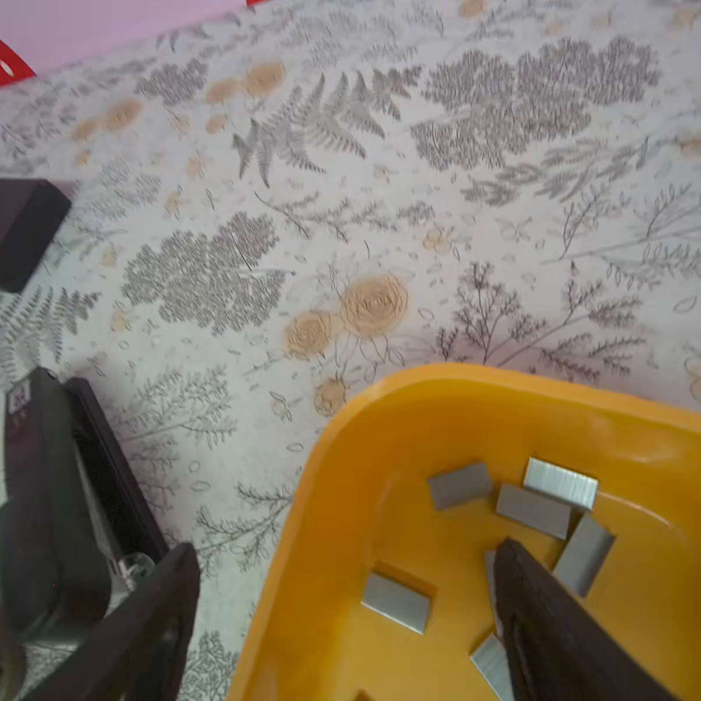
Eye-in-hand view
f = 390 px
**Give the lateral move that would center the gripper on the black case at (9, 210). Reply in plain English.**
For the black case at (9, 210): 26.3 cm to the left.

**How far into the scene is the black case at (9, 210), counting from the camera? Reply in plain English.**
I'd say 31.0 cm.

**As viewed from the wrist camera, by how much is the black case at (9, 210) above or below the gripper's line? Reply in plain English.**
3.4 cm up in the wrist view.

